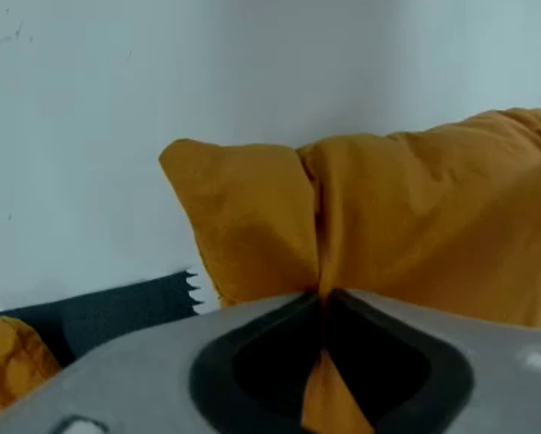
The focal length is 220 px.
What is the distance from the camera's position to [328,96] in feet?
0.734

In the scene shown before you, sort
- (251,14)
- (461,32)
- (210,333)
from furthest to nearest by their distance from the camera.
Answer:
(461,32) > (251,14) > (210,333)

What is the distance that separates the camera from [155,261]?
0.940ft

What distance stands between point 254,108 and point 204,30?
3.42 inches

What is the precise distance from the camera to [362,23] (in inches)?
7.01

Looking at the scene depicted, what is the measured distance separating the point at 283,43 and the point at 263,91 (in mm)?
52

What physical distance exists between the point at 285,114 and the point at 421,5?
0.774 ft

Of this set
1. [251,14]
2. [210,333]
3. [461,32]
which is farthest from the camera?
[461,32]

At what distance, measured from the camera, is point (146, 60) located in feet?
0.546

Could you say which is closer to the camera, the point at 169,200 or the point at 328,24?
the point at 328,24

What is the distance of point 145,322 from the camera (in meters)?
0.305

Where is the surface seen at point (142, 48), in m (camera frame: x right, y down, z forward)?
(-0.120, -0.138, 0.159)

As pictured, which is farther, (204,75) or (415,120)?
(415,120)

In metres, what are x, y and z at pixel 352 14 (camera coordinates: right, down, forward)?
(0.076, -0.216, 0.171)

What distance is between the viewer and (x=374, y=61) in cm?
20.8

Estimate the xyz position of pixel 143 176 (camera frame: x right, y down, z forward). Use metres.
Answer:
(-0.133, -0.038, 0.228)

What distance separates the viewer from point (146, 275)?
0.292 m

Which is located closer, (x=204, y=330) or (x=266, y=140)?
(x=204, y=330)

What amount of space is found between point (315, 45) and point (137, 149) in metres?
0.207

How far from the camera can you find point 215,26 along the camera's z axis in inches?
6.38

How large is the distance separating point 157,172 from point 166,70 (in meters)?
0.099

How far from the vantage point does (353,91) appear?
227 millimetres

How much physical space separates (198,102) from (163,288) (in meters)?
0.234
